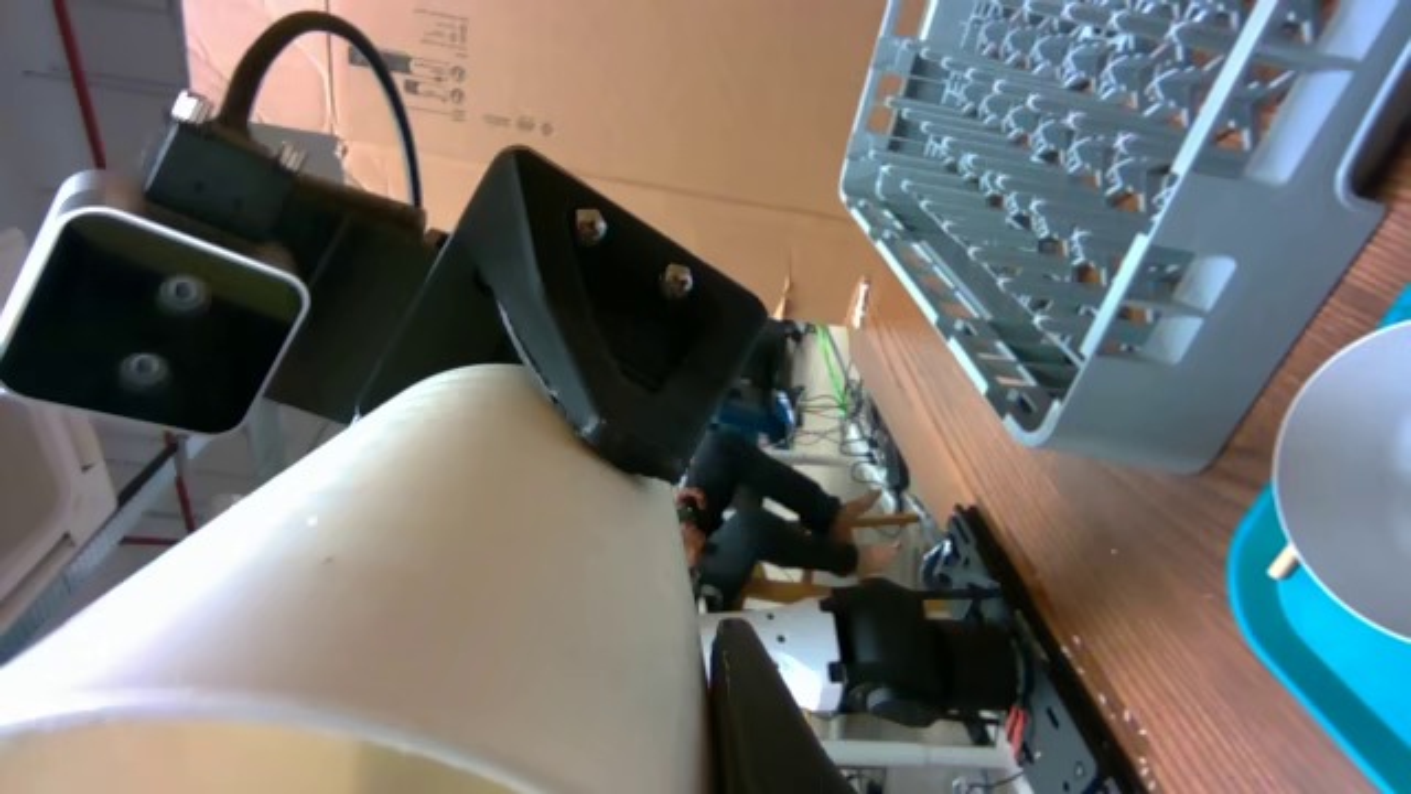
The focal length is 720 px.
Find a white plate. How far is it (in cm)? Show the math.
Position in the image: (1345, 437)
Endpoints: (1342, 351), (1342, 603)
Span in pixels = 603 - 351 = 252 px
Real span: about 10.1 cm
Distance = focal length * real span / span in pixels = 720 * 10.1 / 252 = 28.9 cm
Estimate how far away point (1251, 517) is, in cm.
35.9
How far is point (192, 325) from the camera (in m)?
0.15
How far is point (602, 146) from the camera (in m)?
0.89
